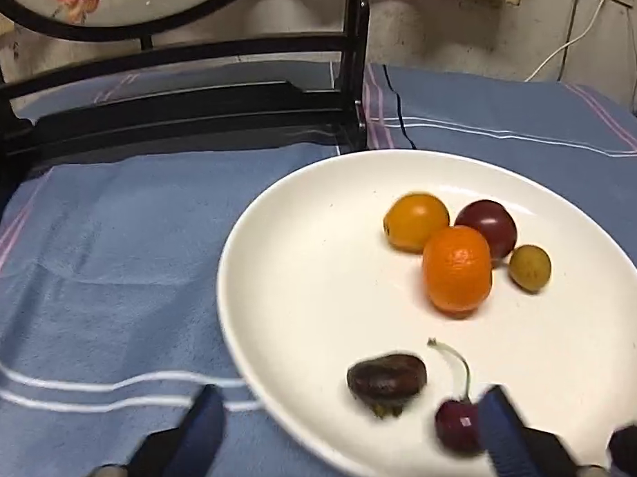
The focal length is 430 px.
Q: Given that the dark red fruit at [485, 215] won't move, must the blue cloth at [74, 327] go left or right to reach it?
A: right
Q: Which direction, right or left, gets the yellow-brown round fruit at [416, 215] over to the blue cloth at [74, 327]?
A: left
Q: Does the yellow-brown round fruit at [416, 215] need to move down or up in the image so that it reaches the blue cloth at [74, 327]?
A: down
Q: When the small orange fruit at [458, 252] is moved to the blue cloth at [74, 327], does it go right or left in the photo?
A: left
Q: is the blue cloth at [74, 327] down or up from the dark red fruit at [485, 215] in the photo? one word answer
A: down
